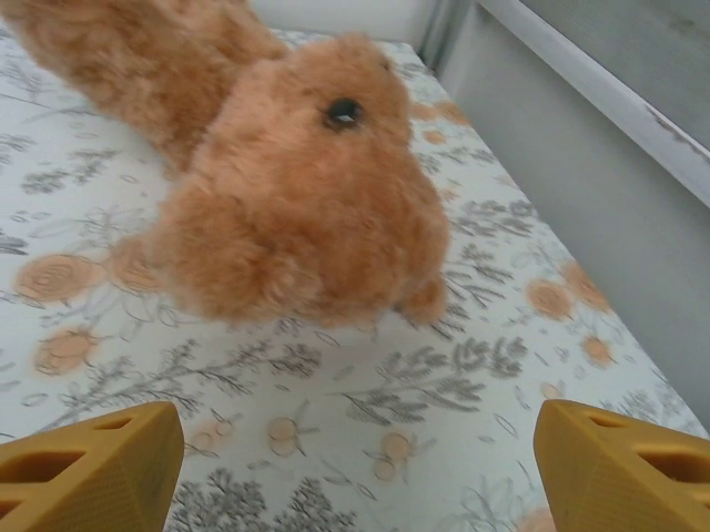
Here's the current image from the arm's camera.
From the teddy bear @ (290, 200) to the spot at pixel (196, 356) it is 85 millimeters.
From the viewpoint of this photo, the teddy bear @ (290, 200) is 148 millimeters away.
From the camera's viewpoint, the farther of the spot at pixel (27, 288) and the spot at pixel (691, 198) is the spot at pixel (691, 198).
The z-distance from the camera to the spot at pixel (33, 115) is 257 millimeters.
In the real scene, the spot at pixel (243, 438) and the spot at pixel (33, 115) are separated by 232 millimeters, point to point.
